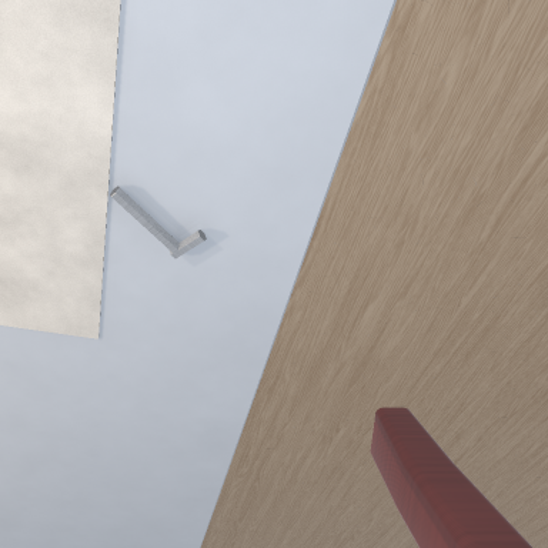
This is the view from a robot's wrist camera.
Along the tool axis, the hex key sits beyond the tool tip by twenty-five centimetres.
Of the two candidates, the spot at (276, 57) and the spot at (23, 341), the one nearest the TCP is the spot at (276, 57).
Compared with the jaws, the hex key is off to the left.
